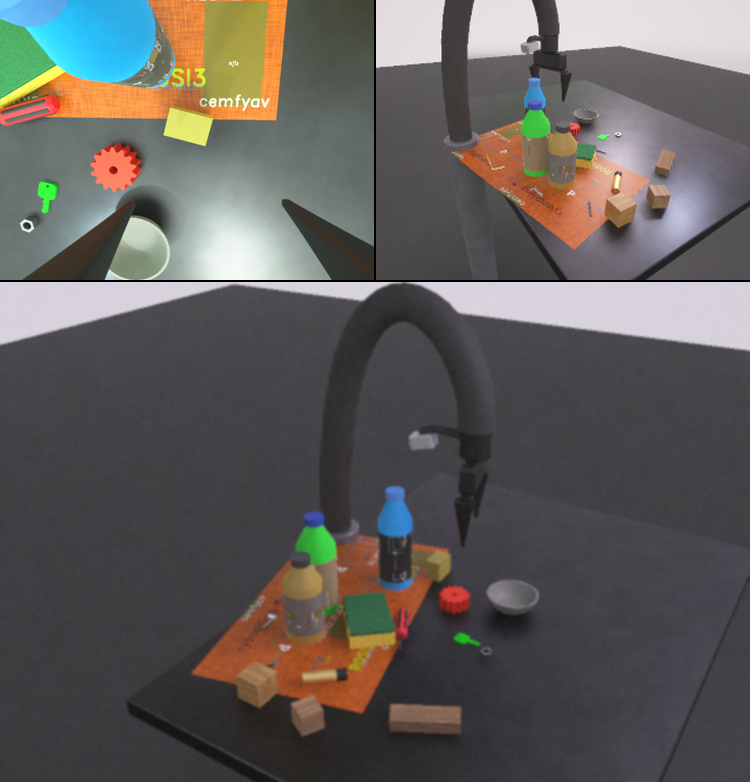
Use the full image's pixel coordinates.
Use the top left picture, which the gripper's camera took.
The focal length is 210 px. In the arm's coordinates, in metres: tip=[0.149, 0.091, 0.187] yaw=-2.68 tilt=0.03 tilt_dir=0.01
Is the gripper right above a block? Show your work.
Block: pixel (188, 125)
Spot straight below the gripper: (204, 165)
Offset right in the image ≈ -0.015 m
Offset up in the image ≈ 0.052 m
Image right, in the arm's axes = (cos(yaw), sin(yaw)) = (cos(-2.68), sin(-2.68)) = (-0.895, -0.445)
Image up, in the arm's axes = (-sin(yaw), cos(yaw)) = (0.445, -0.895)
Move = offset right × image right + offset up × image up = -0.015 × (-0.895, -0.445) + 0.052 × (0.445, -0.895) = (0.037, -0.040) m
Target = tip + move = (0.149, 0.091) + (0.037, -0.040) = (0.186, 0.051) m
Length of the move = √(0.037² + (-0.040)²) = 0.054 m
Lined up (within 0.02 m)? 0.054 ≥ 0.02, so no
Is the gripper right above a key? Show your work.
Key: pixel (47, 193)
Spot straight below the gripper: (204, 165)
Offset right in the image ≈ -0.189 m
Offset up in the image ≈ -0.032 m
Image right, in the arm's axes = (cos(yaw), sin(yaw)) = (cos(-2.68), sin(-2.68)) = (-0.895, -0.445)
Image up, in the arm's axes = (-sin(yaw), cos(yaw)) = (0.445, -0.895)
Move = offset right × image right + offset up × image up = -0.189 × (-0.895, -0.445) + (-0.032) × (0.445, -0.895) = (0.155, 0.113) m
Target = tip + move = (0.149, 0.091) + (0.155, 0.113) = (0.304, 0.204) m
Length of the move = √(0.155² + 0.113²) = 0.192 m
Lined up (within 0.02 m)? 0.192 ≥ 0.02, so no
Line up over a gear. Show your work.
Gear: pixel (119, 161)
Spot straight below the gripper: (204, 165)
Offset right in the image ≈ -0.091 m
Offset up in the image ≈ 0.013 m
Image right, in the arm's axes = (cos(yaw), sin(yaw)) = (cos(-2.68), sin(-2.68)) = (-0.895, -0.445)
Image up, in the arm's axes = (-sin(yaw), cos(yaw)) = (0.445, -0.895)
Move = offset right × image right + offset up × image up = -0.091 × (-0.895, -0.445) + 0.013 × (0.445, -0.895) = (0.087, 0.029) m
Target = tip + move = (0.149, 0.091) + (0.087, 0.029) = (0.236, 0.120) m
Length of the move = √(0.087² + 0.029²) = 0.092 m
Lined up already (within 0.02 m)? 0.092 ≥ 0.02, so no
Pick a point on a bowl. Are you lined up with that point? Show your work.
Bowl: pixel (141, 251)
Spot straight below the gripper: (204, 165)
Offset right in the image ≈ -0.080 m
Offset up in the image ≈ -0.111 m
Image right, in the arm's axes = (cos(yaw), sin(yaw)) = (cos(-2.68), sin(-2.68)) = (-0.895, -0.445)
Image up, in the arm's axes = (-sin(yaw), cos(yaw)) = (0.445, -0.895)
Move = offset right × image right + offset up × image up = -0.080 × (-0.895, -0.445) + (-0.111) × (0.445, -0.895) = (0.022, 0.135) m
Target = tip + move = (0.149, 0.091) + (0.022, 0.135) = (0.171, 0.226) m
Length of the move = √(0.022² + 0.135²) = 0.137 m
Lined up (within 0.02 m)? 0.137 ≥ 0.02, so no
